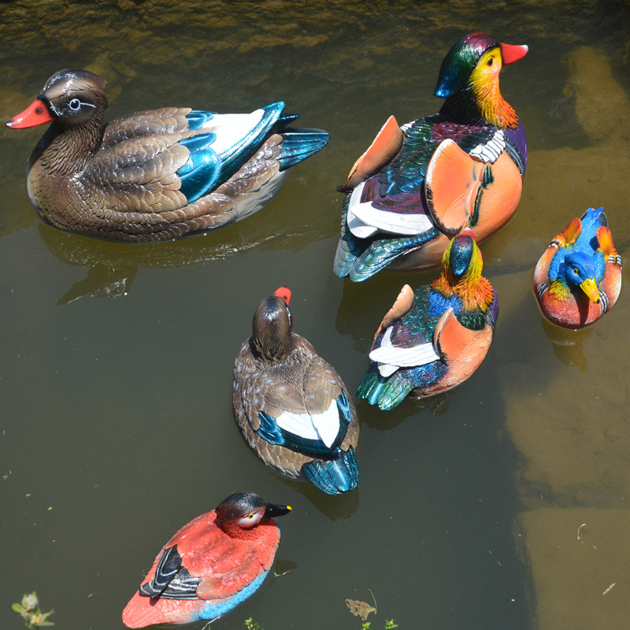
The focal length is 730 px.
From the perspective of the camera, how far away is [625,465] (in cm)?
444

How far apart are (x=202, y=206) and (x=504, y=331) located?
7.58 feet

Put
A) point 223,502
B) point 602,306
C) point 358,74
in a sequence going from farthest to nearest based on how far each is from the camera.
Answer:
point 358,74
point 602,306
point 223,502

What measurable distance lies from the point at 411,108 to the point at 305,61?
3.46 feet

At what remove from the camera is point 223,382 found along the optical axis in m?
4.81

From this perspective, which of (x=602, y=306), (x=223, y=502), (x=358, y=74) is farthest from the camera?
(x=358, y=74)

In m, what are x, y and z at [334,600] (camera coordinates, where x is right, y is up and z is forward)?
(0.11, -1.57, 4.02)

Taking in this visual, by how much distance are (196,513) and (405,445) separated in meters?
1.33

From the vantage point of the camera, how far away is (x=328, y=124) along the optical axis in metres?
6.13

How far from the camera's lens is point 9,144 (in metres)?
6.02

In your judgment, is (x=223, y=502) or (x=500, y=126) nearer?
(x=223, y=502)

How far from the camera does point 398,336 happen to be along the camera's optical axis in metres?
4.45

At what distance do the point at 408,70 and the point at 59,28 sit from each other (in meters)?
3.18

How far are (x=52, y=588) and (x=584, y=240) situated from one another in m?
3.95

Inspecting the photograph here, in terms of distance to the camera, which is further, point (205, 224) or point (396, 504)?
point (205, 224)

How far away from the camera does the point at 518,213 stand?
561 cm

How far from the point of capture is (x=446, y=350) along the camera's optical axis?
434 cm

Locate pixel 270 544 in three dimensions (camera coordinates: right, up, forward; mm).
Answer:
(-248, -1279, 4066)

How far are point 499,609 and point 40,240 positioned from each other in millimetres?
4129

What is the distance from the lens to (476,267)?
448 cm

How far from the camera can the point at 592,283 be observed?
4.66 meters

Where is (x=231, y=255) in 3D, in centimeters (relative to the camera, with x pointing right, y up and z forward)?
(-63, 45, 549)
